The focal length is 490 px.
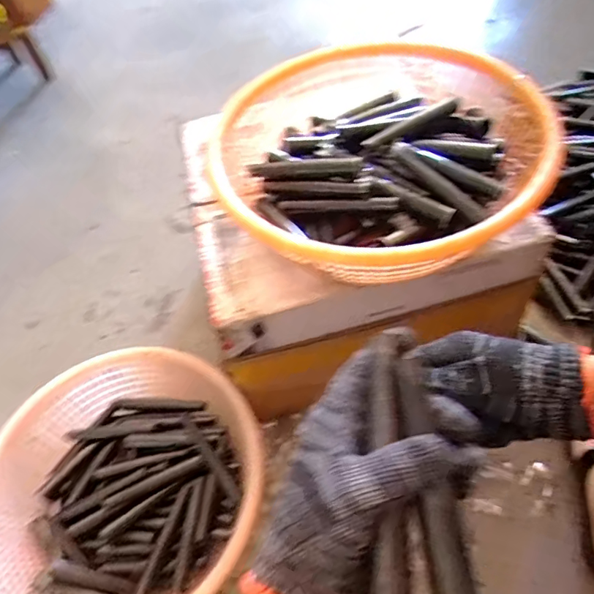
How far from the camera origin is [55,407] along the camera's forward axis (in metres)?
0.792

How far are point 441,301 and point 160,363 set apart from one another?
1.453 ft

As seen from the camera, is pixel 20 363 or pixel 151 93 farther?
pixel 151 93

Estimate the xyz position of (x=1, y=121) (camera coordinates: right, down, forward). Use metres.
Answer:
(-0.871, -0.516, 1.456)

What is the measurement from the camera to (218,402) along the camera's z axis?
0.802 metres

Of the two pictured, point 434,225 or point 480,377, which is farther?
point 434,225

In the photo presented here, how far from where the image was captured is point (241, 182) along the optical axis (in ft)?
2.110

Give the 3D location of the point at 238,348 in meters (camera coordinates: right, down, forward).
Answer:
(-0.076, 0.068, 0.649)

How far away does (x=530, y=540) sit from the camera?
695 mm

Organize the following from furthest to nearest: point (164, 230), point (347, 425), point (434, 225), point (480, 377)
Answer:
point (164, 230)
point (434, 225)
point (480, 377)
point (347, 425)

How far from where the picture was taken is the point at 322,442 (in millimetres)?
272

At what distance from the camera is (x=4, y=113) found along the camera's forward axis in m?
1.489

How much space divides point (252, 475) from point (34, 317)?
0.664 m

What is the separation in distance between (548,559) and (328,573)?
59.6 centimetres

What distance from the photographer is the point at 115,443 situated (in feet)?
2.572

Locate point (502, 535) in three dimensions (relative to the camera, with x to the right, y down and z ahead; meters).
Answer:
(0.292, 0.339, 0.702)

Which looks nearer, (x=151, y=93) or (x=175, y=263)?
(x=175, y=263)

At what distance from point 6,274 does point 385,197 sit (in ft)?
3.000

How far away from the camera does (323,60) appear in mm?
667

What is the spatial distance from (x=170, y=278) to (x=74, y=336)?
0.220 m

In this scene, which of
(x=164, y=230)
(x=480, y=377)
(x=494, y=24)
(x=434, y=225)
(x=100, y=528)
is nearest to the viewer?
(x=480, y=377)

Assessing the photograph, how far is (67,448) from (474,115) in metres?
0.792

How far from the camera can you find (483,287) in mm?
670
